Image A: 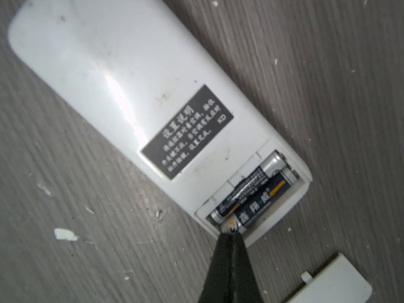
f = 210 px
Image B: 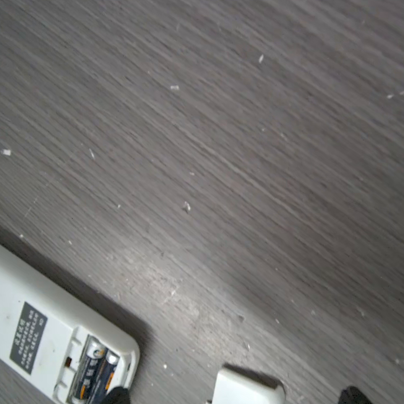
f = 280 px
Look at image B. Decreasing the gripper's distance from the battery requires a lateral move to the left.
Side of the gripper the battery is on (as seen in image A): right
